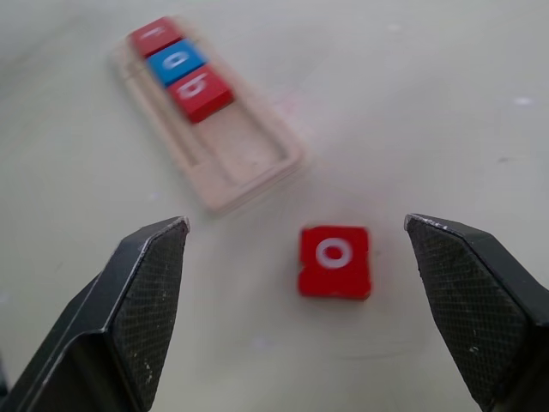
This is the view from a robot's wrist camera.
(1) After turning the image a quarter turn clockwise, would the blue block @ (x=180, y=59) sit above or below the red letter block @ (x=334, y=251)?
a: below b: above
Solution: b: above
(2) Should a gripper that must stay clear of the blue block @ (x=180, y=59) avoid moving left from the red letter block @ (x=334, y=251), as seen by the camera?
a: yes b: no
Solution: a: yes
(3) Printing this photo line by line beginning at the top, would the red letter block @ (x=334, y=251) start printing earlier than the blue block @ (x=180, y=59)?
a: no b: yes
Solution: a: no
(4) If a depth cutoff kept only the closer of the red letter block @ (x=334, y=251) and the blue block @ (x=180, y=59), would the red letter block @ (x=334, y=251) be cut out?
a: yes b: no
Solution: b: no
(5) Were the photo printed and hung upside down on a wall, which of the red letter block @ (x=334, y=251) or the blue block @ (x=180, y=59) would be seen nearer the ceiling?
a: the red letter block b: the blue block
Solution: a: the red letter block
